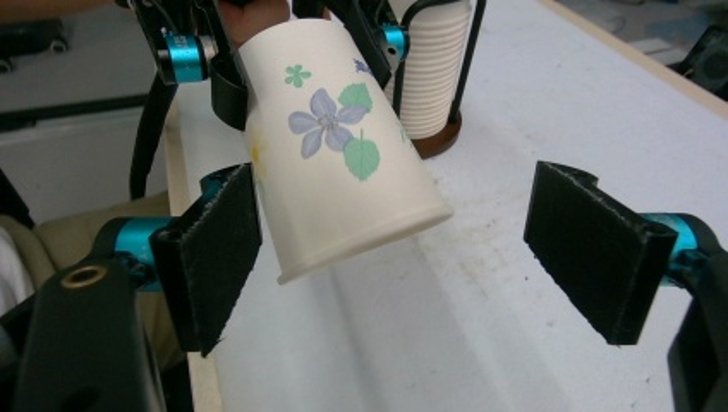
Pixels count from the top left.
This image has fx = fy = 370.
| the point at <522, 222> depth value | 11.0 inches |
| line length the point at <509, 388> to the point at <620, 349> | 3.0 inches |
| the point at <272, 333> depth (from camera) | 8.7 inches |
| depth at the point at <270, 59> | 5.0 inches |
